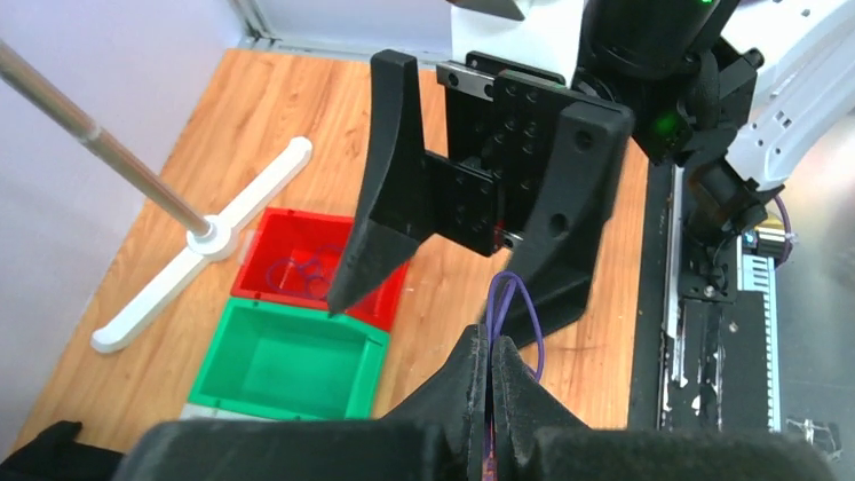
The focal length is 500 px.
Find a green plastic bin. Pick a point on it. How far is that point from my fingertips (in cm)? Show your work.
Where the fingertips would meet: at (489, 341), depth ≈ 14.9 cm
Green plastic bin: at (292, 363), depth ≈ 60.1 cm
Ahead = object depth - fingertip depth = 60.1 - 14.9 = 45.2 cm
Right of the fingertips ≈ -24.3 cm
Down from the fingertips ≈ 8.4 cm
Total distance = √(ahead² + right² + down²) = √(45.2² + (-24.3)² + 8.4²) = 52.0 cm
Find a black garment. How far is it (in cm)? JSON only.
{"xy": [56, 472], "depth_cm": 53.8}
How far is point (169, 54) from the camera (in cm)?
71.3
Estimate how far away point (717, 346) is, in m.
0.59
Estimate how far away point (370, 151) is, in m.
0.23
